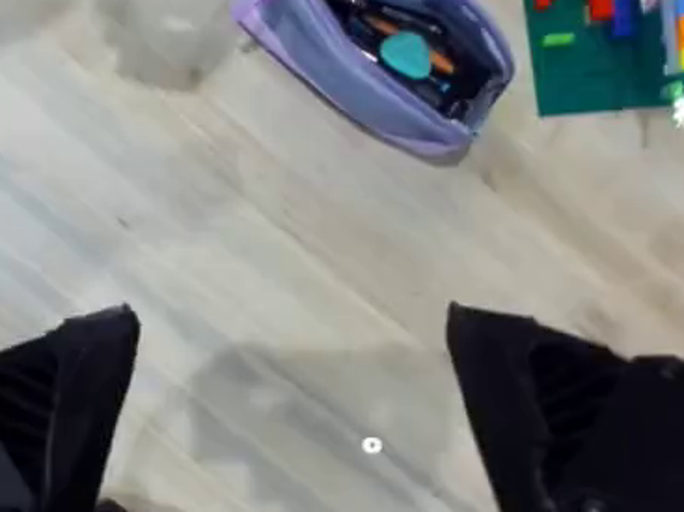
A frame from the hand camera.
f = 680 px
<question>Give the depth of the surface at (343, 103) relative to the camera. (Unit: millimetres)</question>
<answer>Roughly 525 mm.</answer>
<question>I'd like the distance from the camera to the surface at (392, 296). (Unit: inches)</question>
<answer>That's 21.7 in.</answer>
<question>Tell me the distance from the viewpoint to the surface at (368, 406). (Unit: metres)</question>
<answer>About 0.543 m.</answer>
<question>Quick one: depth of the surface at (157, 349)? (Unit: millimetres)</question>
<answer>Its depth is about 518 mm.</answer>
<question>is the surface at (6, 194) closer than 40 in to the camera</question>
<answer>Yes</answer>
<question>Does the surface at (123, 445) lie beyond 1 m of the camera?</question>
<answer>No</answer>
